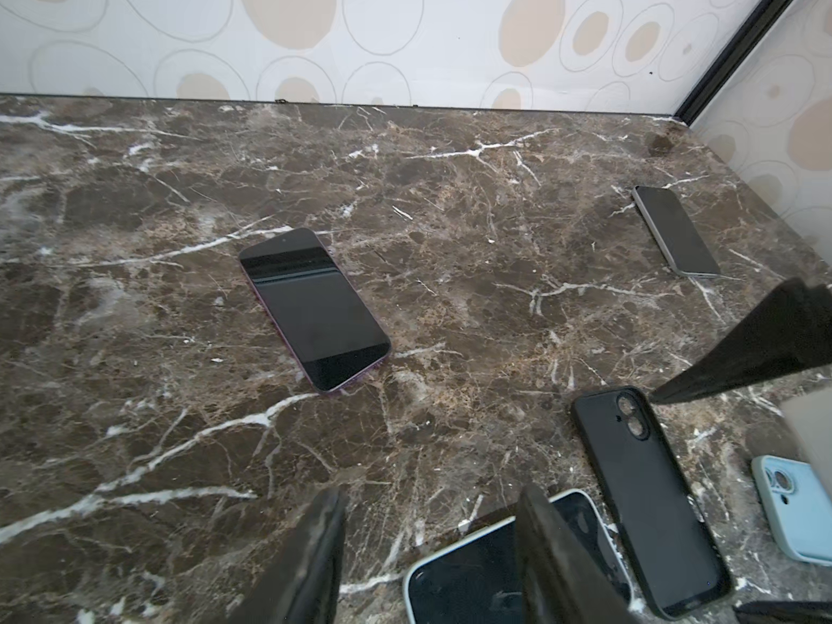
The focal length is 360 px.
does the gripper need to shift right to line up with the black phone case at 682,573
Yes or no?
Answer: yes
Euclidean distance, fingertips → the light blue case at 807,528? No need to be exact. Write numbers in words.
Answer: sixteen inches
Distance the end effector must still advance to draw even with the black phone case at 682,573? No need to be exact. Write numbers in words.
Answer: four inches
